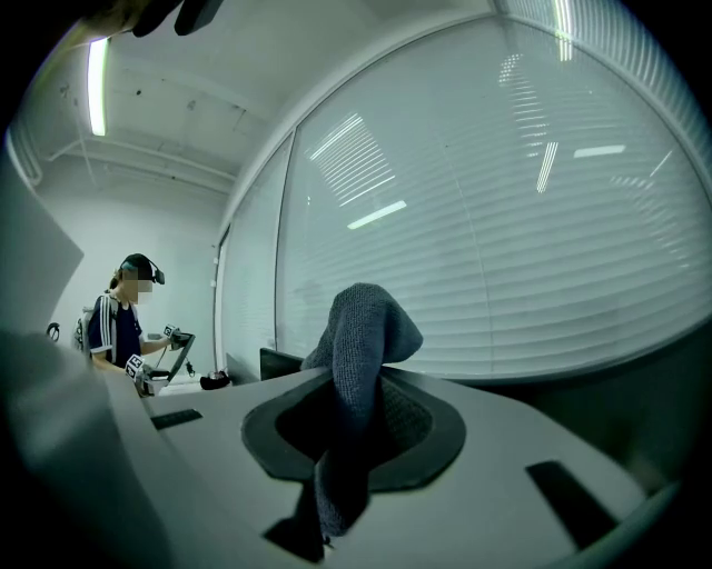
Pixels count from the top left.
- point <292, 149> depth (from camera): 75.6 centimeters
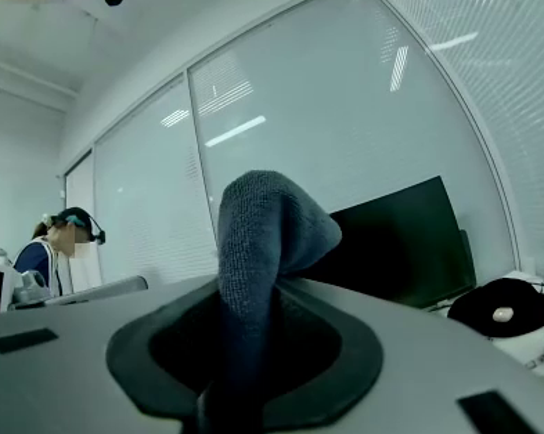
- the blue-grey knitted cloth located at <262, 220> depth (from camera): 9.8 centimeters
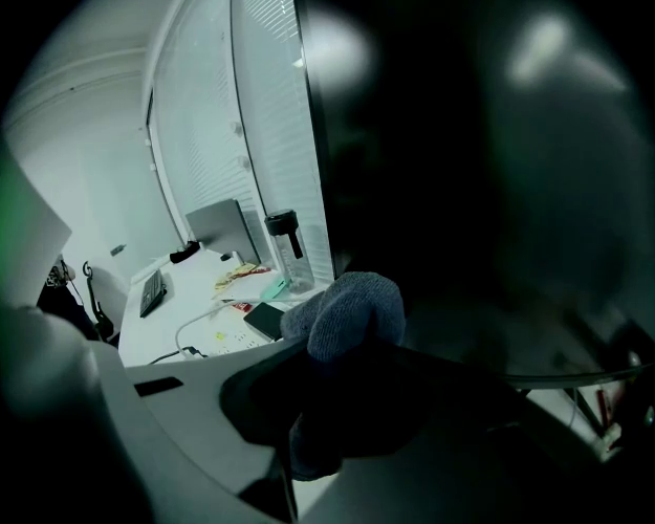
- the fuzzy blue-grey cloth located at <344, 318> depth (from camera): 8.4 centimeters
